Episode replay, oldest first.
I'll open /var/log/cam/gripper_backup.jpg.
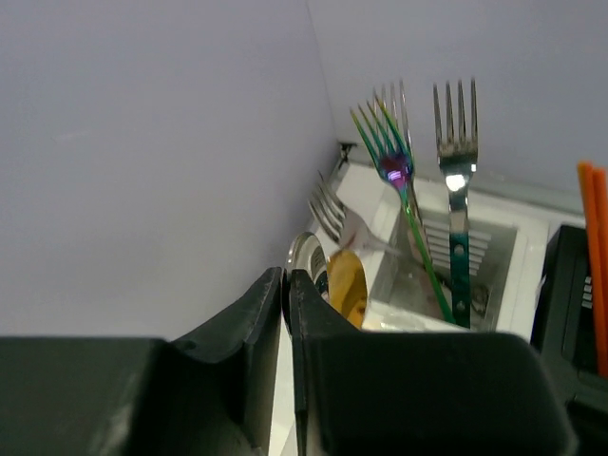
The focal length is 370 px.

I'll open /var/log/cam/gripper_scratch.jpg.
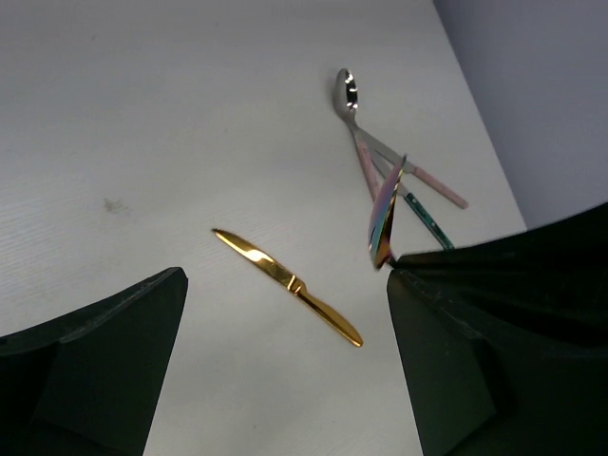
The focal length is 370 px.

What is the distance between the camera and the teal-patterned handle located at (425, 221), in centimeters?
52.4
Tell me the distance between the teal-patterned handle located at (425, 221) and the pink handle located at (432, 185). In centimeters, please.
6.1
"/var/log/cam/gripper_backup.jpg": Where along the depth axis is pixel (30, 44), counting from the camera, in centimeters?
17.5
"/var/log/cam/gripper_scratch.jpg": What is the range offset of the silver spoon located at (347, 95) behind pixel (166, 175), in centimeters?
11.1
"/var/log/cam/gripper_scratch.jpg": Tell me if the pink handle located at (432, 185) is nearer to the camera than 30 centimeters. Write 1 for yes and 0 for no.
0
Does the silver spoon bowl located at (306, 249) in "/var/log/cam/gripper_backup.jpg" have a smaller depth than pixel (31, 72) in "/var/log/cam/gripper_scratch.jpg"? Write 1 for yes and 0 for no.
1
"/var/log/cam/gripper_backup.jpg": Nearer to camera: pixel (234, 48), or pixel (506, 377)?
pixel (506, 377)
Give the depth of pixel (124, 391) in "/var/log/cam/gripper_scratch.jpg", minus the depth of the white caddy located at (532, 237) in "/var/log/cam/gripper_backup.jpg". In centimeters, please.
-12.4
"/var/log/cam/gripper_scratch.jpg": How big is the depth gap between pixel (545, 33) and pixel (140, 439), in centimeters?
47.3
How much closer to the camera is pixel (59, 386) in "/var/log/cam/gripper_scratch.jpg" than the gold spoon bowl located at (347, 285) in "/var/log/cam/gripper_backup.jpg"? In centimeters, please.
11.6
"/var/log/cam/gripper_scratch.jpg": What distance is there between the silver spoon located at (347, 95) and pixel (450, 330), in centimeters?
43.1
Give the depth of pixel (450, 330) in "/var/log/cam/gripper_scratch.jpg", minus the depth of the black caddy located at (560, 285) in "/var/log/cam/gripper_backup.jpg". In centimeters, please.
-11.8
